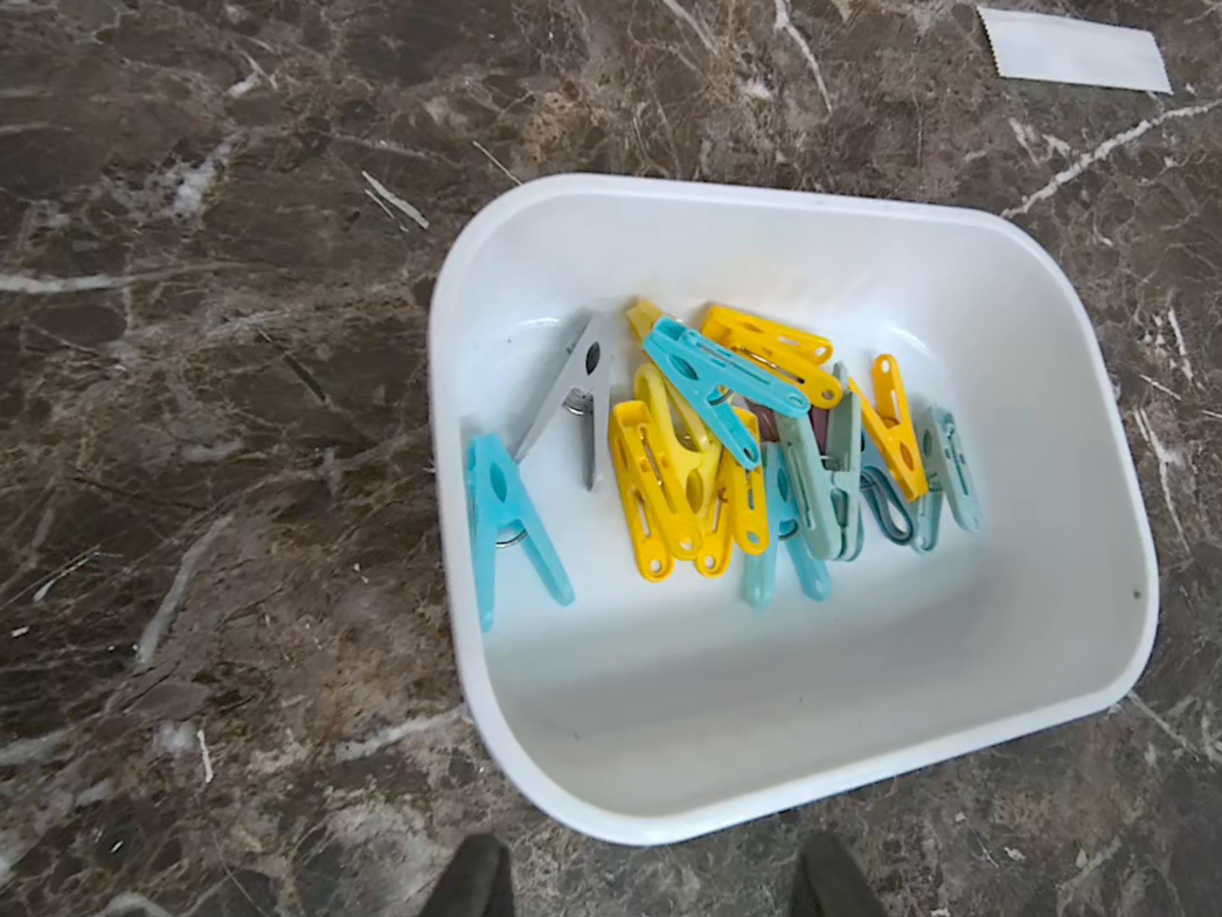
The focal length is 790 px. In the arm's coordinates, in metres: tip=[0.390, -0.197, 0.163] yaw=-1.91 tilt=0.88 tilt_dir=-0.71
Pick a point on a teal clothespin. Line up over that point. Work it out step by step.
Teal clothespin: at (500, 500)
Where the gripper would land: (440, 790)
Offset right in the picture ~ 0.009 m
Offset up in the picture ~ 0.077 m
Picture right, in the arm's axes = (cos(yaw), sin(yaw)) = (cos(-1.91), sin(-1.91)) = (-0.333, -0.943)
Picture up, in the arm's axes = (-sin(yaw), cos(yaw)) = (0.943, -0.333)
Move = offset right * picture right + offset up * picture up = 0.009 * (-0.333, -0.943) + 0.077 * (0.943, -0.333) = (0.070, -0.034) m
Target = tip + move = (0.390, -0.197) + (0.070, -0.034) = (0.460, -0.231) m
Distance to move = sqrt(0.070**2 + (-0.034)**2) = 0.078 m
Lined up before moving (within 0.02 m)? 0.078 >= 0.02, so no
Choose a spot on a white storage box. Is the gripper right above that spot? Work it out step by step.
White storage box: at (672, 714)
Where the gripper would land: (440, 790)
Offset right in the picture ~ 0.071 m
Offset up in the picture ~ 0.020 m
Picture right, in the arm's axes = (cos(yaw), sin(yaw)) = (cos(-1.91), sin(-1.91)) = (-0.333, -0.943)
Picture up, in the arm's axes = (-sin(yaw), cos(yaw)) = (0.943, -0.333)
Move = offset right * picture right + offset up * picture up = 0.071 * (-0.333, -0.943) + 0.020 * (0.943, -0.333) = (-0.005, -0.074) m
Target = tip + move = (0.390, -0.197) + (-0.005, -0.074) = (0.385, -0.271) m
Distance to move = sqrt((-0.005)**2 + (-0.074)**2) = 0.074 m
Lined up (within 0.02 m)? 0.074 >= 0.02, so no
